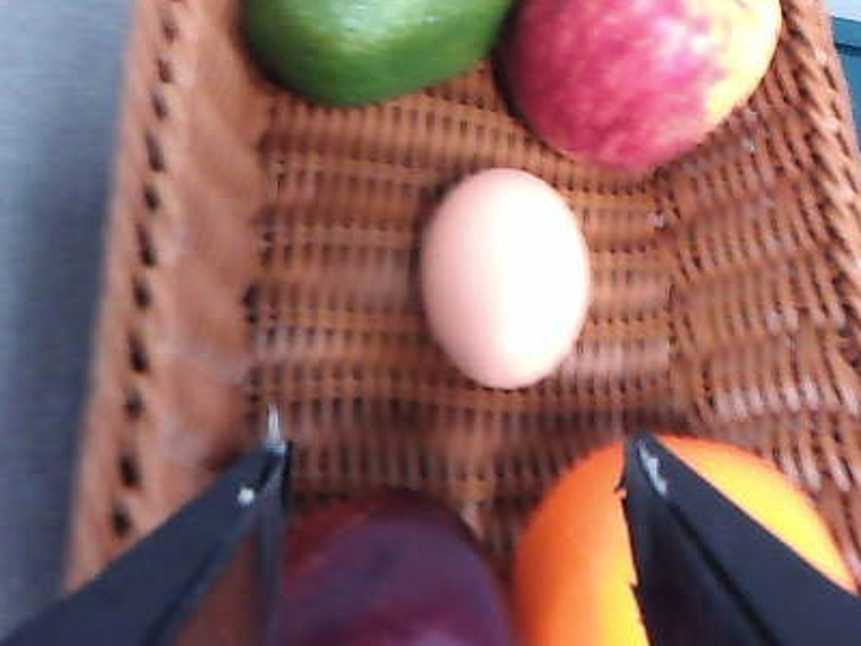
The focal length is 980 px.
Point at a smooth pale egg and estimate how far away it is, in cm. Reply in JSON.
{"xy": [504, 253], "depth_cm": 24.6}
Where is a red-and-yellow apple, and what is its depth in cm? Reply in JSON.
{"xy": [646, 22], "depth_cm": 25.1}
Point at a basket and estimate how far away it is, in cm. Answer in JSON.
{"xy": [263, 209], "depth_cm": 26.6}
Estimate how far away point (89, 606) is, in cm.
8.6
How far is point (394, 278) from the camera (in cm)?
27.3
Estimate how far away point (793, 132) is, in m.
0.286
